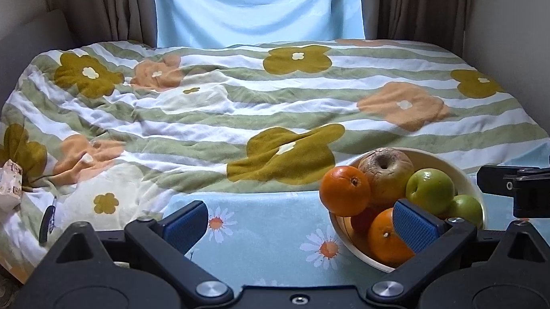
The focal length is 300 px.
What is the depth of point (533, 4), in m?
0.816
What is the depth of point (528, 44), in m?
0.904
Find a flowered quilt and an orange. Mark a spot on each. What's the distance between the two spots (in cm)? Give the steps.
Flowered quilt: at (109, 130), depth ≈ 85.2 cm
Orange: at (345, 193), depth ≈ 30.5 cm
Difference across the image ≈ 68.5 cm
Depth difference = 85.2 - 30.5 = 54.7 cm
Straight-line distance = √(difference across the image² + depth difference²) = √(68.5² + 54.7²) = 87.7 cm
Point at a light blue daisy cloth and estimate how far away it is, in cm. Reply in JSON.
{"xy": [274, 238], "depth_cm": 34.4}
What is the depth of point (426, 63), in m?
1.142
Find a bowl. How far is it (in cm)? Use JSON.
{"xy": [421, 158], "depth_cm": 40.1}
